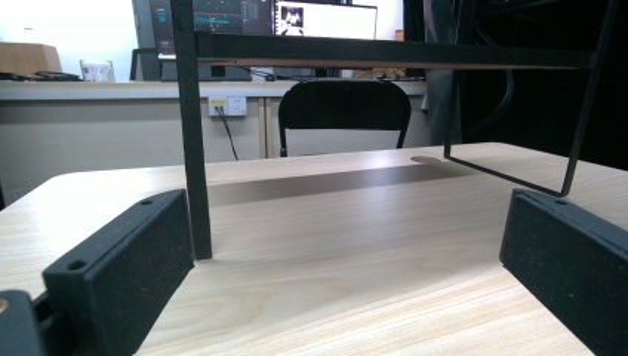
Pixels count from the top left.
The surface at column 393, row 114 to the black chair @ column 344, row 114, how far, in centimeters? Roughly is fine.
16 cm
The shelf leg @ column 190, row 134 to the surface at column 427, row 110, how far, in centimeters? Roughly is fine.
165 cm
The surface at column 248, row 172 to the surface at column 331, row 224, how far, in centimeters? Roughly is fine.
24 cm
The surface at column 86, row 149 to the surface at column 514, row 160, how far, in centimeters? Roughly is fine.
151 cm
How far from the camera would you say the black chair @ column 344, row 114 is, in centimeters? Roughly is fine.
104 cm
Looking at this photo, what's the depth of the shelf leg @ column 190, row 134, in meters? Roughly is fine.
0.24 m
